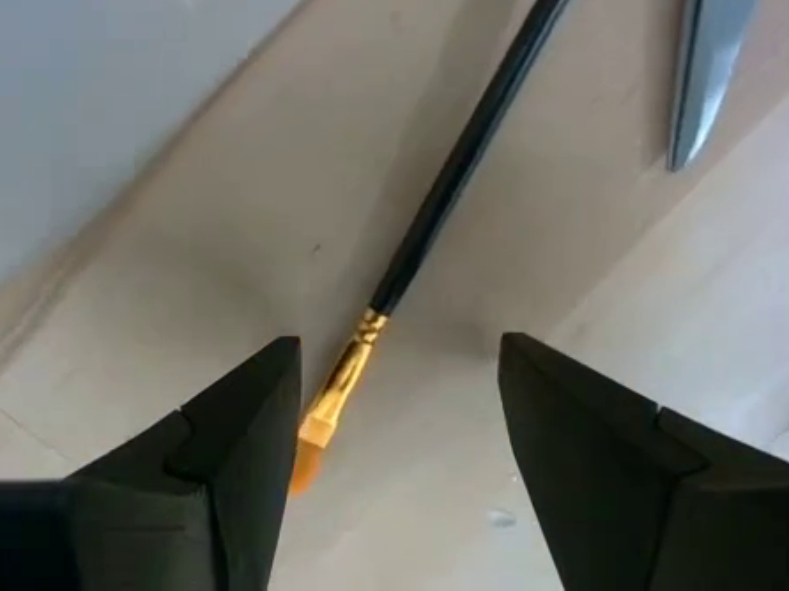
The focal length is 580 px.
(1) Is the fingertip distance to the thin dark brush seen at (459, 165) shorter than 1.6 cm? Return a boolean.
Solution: false
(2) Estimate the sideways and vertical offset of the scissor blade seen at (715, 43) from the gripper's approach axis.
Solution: 5.0 cm to the right, 5.7 cm up
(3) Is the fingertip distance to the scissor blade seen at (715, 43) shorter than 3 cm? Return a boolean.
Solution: false
